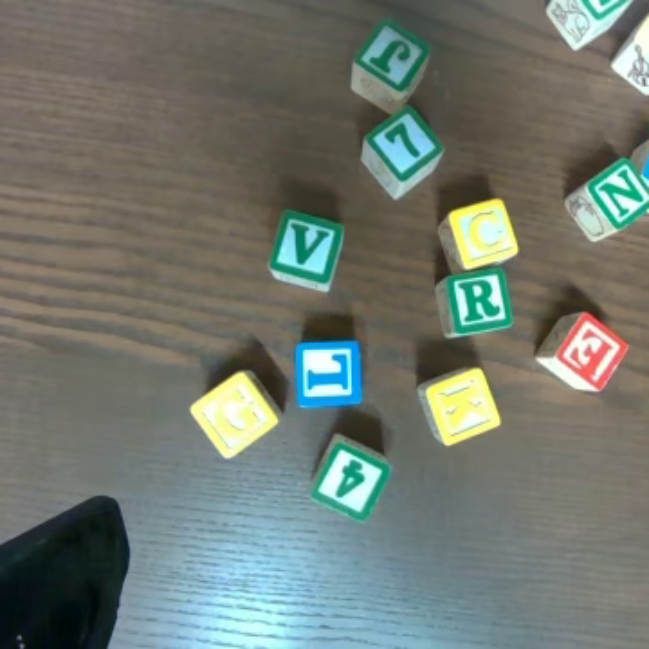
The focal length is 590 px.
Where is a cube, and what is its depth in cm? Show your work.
Pixel: (235, 413)
Edge pixels: (208, 434), (266, 391)
Span in the image = √((266 - 208)² + (434 - 391)²) = 72 px
Physical span ≈ 3.3 cm
Distance = focal length · physical span / span in the image = 590 · 3.3 / 72 = 27.0 cm
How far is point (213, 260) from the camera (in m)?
0.304
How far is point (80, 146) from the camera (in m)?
0.300
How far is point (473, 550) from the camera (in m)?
0.311
